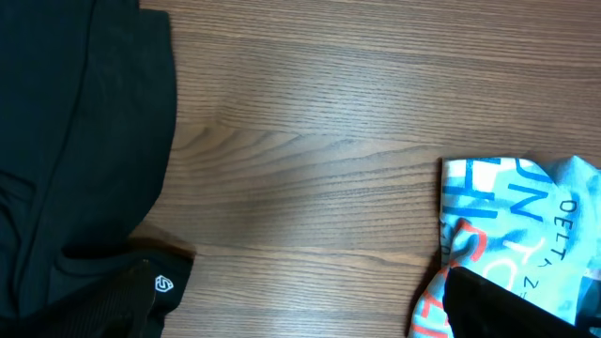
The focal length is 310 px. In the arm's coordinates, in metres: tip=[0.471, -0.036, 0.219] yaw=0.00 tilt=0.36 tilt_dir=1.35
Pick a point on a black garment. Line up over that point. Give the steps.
Black garment: at (88, 70)
Where the gripper would land: (283, 180)
Offset right in the image: about -0.182 m
Offset up in the image: about 0.105 m
Image right, in the arm's axes = (cos(yaw), sin(yaw)) = (cos(0.00), sin(0.00)) = (1.000, 0.000)
Image up, in the arm's axes = (-sin(yaw), cos(yaw)) = (0.000, 1.000)
Move = offset right * image right + offset up * image up = -0.182 * (1.000, 0.000) + 0.105 * (0.000, 1.000) = (-0.182, 0.105) m
Goal = tip + move = (0.471, -0.036) + (-0.182, 0.105) = (0.289, 0.069) m
Length of the move = sqrt((-0.182)^2 + 0.105^2) = 0.210 m
Lined up already (within 0.02 m)? 0.210 >= 0.02, so no
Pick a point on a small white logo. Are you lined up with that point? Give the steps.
Small white logo: at (163, 284)
Where the gripper would land: (283, 180)
Offset right in the image: about -0.122 m
Offset up in the image: about -0.106 m
Image right, in the arm's axes = (cos(yaw), sin(yaw)) = (cos(0.00), sin(0.00)) = (1.000, 0.000)
Image up, in the arm's axes = (-sin(yaw), cos(yaw)) = (0.000, 1.000)
Move = offset right * image right + offset up * image up = -0.122 * (1.000, 0.000) + (-0.106) * (0.000, 1.000) = (-0.122, -0.106) m
Goal = tip + move = (0.471, -0.036) + (-0.122, -0.106) = (0.349, -0.142) m
Length of the move = sqrt((-0.122)^2 + (-0.106)^2) = 0.162 m
Lined up (within 0.02 m)? 0.162 >= 0.02, so no
